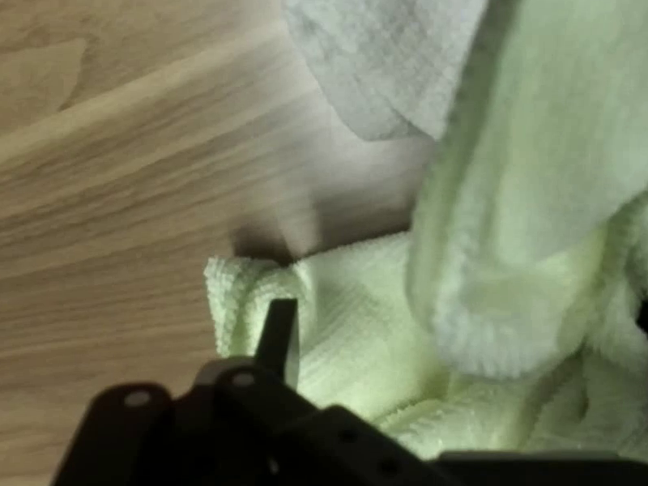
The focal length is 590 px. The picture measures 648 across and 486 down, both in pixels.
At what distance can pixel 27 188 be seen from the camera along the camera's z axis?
0.214 meters

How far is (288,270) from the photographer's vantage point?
18.8cm

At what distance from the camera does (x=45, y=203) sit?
0.214 meters

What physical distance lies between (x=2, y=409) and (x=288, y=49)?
189 mm

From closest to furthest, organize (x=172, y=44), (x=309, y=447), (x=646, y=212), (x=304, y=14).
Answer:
1. (x=309, y=447)
2. (x=646, y=212)
3. (x=304, y=14)
4. (x=172, y=44)

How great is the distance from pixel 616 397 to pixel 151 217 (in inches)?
5.91

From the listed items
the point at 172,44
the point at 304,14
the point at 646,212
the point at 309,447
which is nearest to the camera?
the point at 309,447

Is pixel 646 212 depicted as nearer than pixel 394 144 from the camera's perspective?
Yes

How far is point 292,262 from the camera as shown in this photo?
7.65 inches

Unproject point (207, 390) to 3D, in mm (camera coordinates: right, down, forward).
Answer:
(-22, 29, 116)

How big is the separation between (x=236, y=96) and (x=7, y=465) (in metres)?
0.191

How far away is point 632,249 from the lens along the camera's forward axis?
0.132 metres

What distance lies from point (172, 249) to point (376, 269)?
0.073 m

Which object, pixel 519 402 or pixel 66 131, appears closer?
pixel 519 402

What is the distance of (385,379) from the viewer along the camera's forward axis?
179 mm

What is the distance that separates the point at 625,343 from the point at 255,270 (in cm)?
10.7

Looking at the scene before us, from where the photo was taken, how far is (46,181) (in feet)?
0.692

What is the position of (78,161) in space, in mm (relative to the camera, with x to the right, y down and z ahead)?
(-83, -28, 205)

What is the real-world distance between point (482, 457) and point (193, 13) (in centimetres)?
14.8

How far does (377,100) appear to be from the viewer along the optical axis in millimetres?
167

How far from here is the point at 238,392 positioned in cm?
11.1

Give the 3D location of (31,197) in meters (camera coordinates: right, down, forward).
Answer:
(-0.103, -0.016, 0.215)

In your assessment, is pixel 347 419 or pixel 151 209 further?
pixel 151 209
